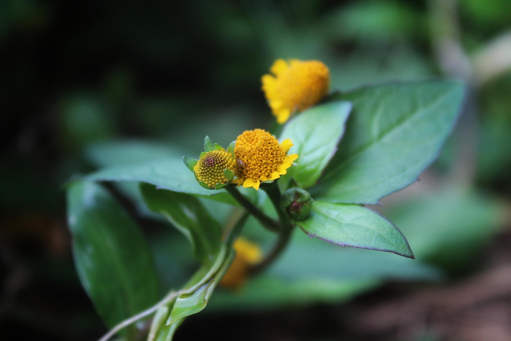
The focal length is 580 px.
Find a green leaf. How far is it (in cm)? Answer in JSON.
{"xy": [161, 178], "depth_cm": 9.7}
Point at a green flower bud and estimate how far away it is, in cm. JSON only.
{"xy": [297, 203], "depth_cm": 9.4}
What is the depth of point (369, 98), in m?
0.112
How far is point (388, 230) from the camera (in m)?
0.088
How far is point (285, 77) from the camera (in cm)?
11.0
